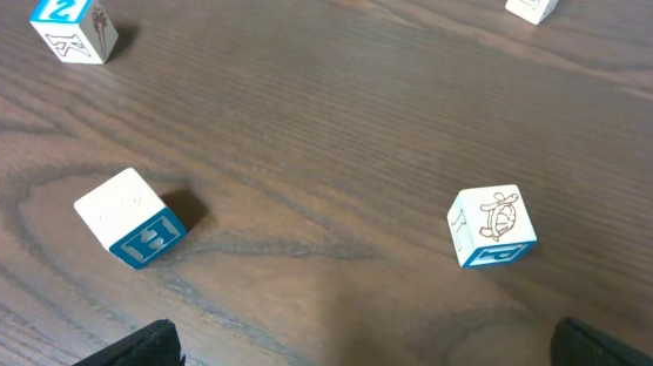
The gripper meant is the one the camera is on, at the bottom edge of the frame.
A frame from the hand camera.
Prompt: Lateral offset, tool tip to the block at pixel <134, 224>?
A. left by 9.9 cm B. right by 9.9 cm
Response: A

Prompt: gripper pushed 10 cm where it points... still short of the block at pixel <134, 224>?
A. Yes B. No
Response: B

